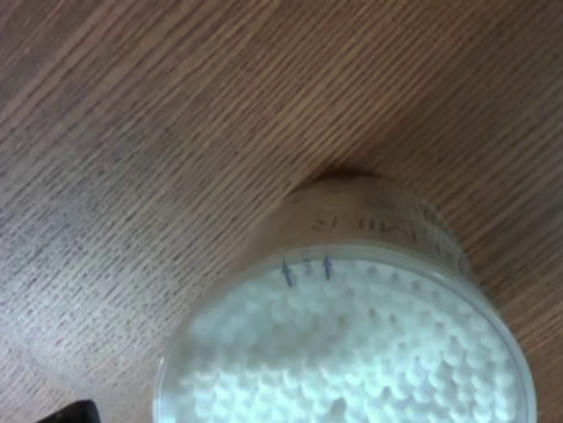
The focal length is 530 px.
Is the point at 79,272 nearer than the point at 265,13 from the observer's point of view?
No

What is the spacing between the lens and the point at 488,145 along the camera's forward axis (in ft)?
0.549

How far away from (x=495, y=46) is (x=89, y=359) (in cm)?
18.5

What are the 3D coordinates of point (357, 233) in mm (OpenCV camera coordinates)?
(16, 5, 110)

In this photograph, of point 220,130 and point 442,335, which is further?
point 220,130

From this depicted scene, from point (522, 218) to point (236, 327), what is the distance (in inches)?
4.39

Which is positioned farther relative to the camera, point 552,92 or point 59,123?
point 59,123

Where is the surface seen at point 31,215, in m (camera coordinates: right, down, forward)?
(-0.085, 0.002, 0.202)

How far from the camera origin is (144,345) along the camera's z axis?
0.686 ft

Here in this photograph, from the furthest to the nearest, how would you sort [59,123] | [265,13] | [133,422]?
[133,422] → [59,123] → [265,13]

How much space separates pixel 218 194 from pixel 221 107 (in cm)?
2.9

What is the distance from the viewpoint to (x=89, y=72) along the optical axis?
18.4cm

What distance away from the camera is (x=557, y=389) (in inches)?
7.30

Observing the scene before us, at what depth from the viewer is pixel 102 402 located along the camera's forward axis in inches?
8.63

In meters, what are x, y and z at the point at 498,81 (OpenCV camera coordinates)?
(0.069, -0.042, 0.162)

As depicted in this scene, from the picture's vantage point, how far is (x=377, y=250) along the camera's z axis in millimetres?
101

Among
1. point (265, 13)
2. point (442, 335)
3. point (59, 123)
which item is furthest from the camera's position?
point (59, 123)

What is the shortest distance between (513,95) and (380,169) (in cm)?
4.9

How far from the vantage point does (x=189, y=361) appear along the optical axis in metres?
0.114

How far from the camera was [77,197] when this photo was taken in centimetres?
19.7

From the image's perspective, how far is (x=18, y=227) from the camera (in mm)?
204

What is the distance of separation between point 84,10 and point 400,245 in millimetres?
132

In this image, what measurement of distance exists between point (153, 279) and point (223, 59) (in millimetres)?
82
